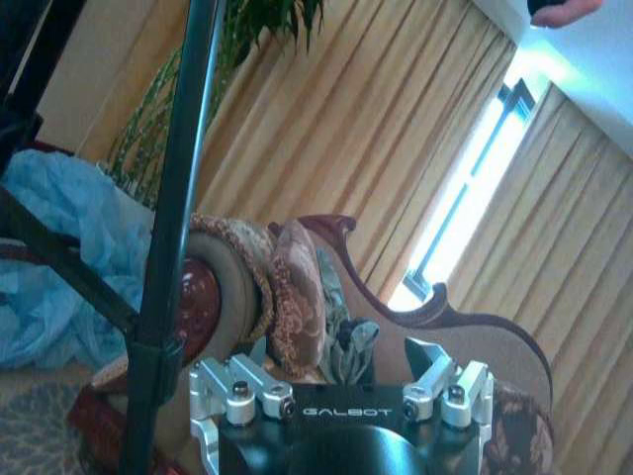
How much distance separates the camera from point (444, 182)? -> Roughly 2.268 meters from the viewpoint.
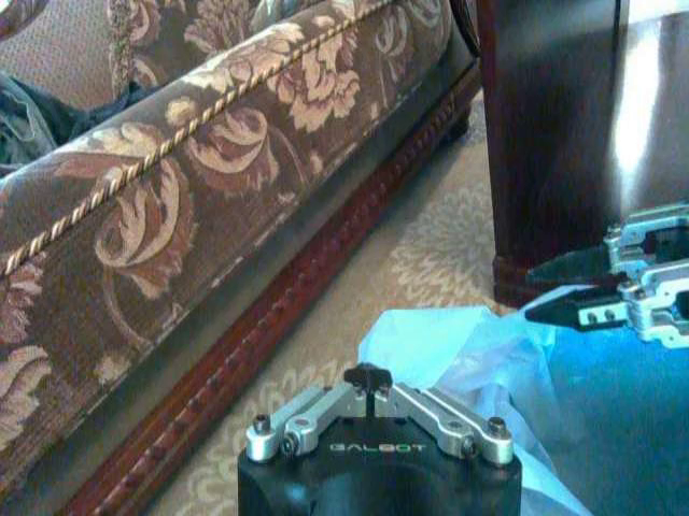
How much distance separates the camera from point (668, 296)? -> Roughly 0.218 meters from the viewpoint.
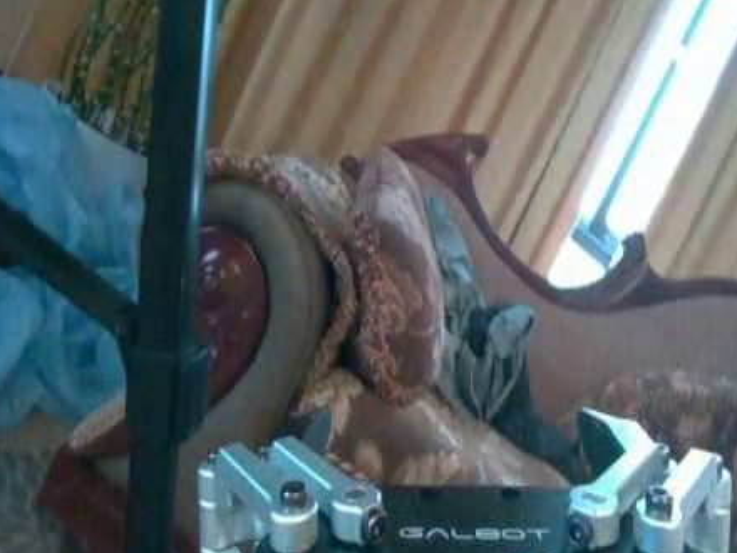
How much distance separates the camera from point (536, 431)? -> Roughly 1.391 meters from the viewpoint.
